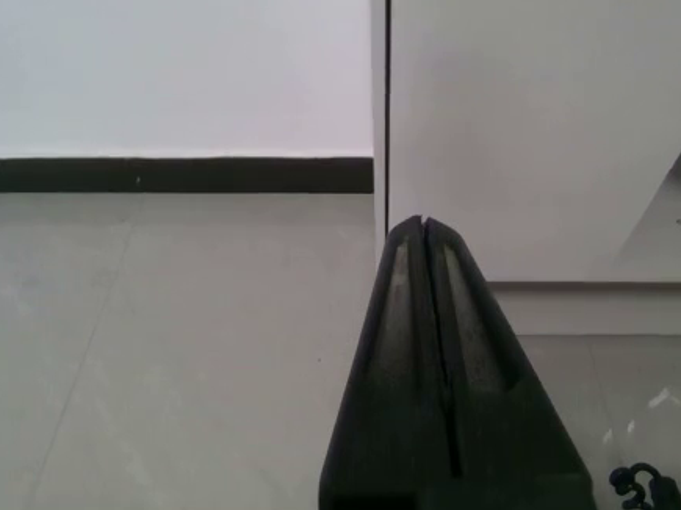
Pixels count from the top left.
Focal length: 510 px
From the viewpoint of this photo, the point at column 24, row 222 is 32.0 in away.
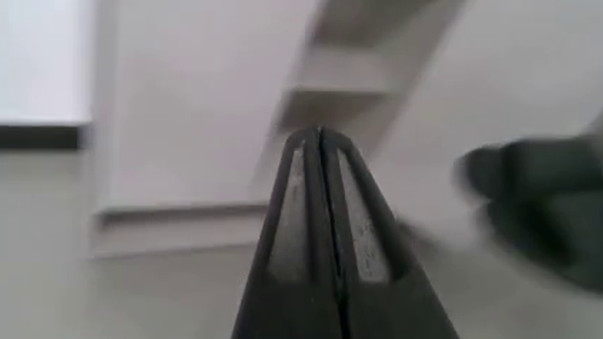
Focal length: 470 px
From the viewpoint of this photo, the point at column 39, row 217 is 31.0 in away.
